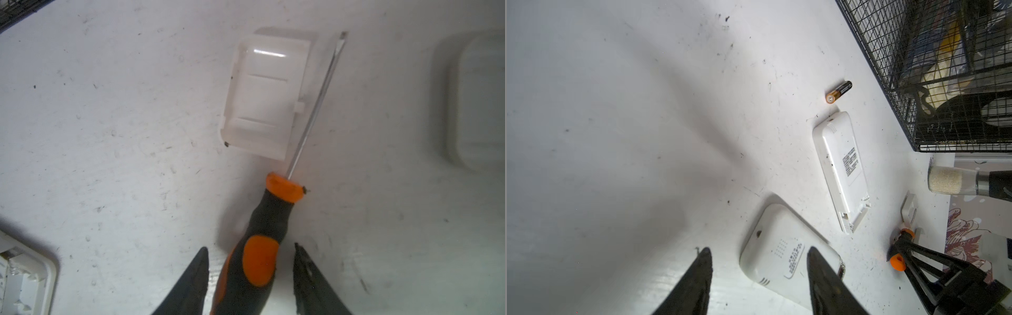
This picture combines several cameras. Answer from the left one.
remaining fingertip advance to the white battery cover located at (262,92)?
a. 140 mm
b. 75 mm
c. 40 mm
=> c
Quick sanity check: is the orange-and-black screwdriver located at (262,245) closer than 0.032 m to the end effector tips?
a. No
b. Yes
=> b
